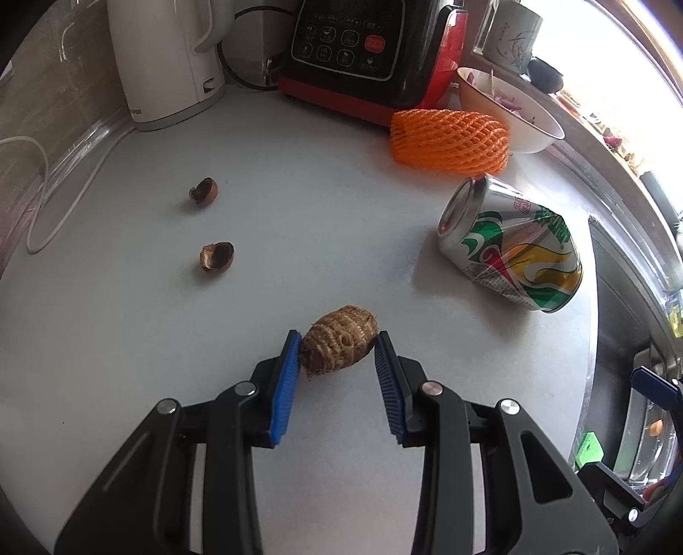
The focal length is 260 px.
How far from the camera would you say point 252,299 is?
6.30 inches

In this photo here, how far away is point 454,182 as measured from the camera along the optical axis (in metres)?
0.227

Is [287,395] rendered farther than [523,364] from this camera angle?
No

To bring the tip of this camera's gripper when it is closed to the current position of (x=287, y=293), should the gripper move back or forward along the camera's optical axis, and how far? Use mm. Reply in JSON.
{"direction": "forward", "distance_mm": 33}

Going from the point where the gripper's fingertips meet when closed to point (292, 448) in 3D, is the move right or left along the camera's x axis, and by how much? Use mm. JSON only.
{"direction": "left", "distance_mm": 24}

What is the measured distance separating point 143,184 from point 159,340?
166 millimetres

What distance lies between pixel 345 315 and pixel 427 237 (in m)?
0.109

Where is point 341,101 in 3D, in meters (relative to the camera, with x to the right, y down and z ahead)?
(0.005, -0.185, 0.232)

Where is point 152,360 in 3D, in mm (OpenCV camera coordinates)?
(-120, 53, 134)

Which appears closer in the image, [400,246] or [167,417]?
[167,417]

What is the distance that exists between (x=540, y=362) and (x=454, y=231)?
130 millimetres

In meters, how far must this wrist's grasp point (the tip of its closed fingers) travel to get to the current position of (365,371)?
0.030

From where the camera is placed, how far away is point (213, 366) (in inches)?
5.48

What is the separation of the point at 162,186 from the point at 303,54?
20.3cm

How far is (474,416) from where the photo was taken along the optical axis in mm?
69

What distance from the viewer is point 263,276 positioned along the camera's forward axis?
168 mm

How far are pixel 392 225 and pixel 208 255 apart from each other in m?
0.135

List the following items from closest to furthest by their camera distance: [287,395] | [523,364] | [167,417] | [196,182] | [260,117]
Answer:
[167,417] < [287,395] < [523,364] < [196,182] < [260,117]

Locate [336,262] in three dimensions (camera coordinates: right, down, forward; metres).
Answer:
(0.000, -0.010, 0.176)

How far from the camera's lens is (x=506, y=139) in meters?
0.190

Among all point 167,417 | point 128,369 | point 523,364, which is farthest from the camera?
point 523,364

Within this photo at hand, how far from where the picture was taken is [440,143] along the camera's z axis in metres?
0.194

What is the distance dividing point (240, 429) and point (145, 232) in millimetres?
193

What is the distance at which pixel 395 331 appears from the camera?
0.159m

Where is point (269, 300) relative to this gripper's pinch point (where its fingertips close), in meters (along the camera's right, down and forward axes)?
(-0.042, -0.021, 0.030)

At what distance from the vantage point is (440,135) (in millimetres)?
191

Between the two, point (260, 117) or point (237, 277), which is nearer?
point (237, 277)
